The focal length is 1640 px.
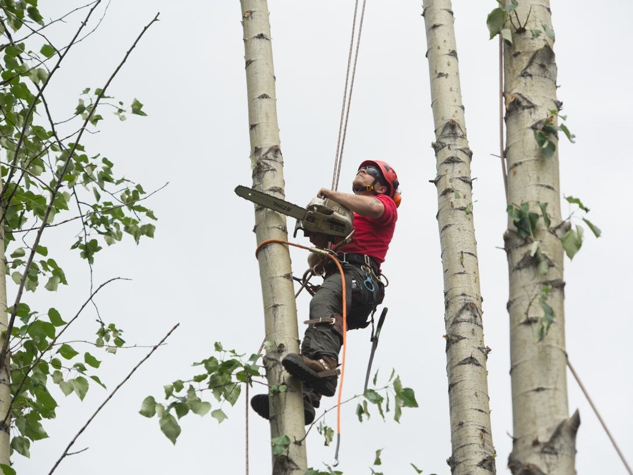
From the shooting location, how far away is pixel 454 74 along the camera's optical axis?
10.2m

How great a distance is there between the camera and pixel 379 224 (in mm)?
9162

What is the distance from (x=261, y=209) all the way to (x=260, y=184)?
0.11 m

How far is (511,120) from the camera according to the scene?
5515 mm

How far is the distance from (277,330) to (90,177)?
401 centimetres

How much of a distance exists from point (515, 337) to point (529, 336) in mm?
82

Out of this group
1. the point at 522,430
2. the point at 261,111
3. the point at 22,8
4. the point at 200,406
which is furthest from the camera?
the point at 22,8

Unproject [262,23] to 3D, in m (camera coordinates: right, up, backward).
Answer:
(-0.26, 1.04, -7.93)

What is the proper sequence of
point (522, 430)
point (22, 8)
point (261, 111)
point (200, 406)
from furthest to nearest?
point (22, 8) > point (261, 111) > point (200, 406) > point (522, 430)

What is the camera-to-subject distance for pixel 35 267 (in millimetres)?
9309

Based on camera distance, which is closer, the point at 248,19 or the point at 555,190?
the point at 555,190

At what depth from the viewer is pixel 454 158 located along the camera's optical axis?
32.0 ft

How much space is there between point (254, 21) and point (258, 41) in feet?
0.41

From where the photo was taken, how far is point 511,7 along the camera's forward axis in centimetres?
552

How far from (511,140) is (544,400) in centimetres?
117

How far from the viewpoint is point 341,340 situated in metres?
7.87

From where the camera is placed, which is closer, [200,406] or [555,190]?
[555,190]

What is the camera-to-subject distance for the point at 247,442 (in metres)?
6.28

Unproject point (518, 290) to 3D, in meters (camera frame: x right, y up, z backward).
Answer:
(0.61, -0.16, -4.96)

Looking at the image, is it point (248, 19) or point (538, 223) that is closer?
point (538, 223)

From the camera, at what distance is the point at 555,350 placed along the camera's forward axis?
472 centimetres

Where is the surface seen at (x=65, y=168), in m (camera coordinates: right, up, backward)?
(-0.98, 0.27, -6.39)

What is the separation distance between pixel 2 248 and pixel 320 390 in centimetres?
172
